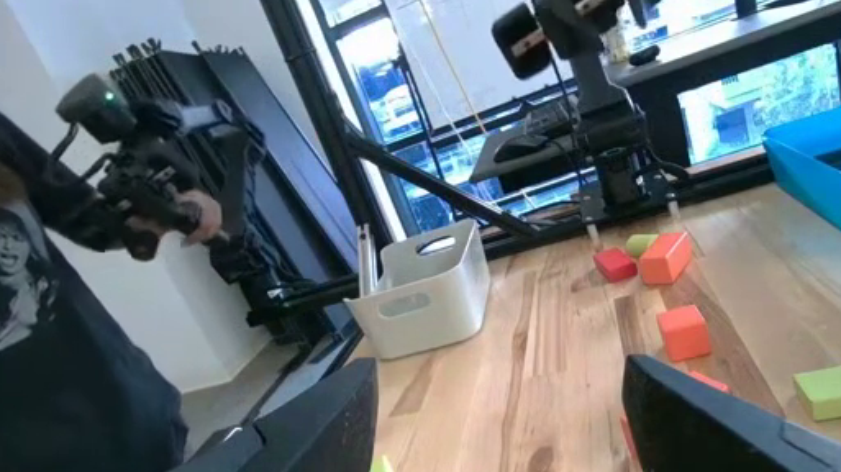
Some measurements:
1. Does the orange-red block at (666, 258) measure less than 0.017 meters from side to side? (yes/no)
No
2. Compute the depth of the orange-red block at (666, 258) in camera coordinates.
0.516 meters
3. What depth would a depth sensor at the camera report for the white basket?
0.557 meters
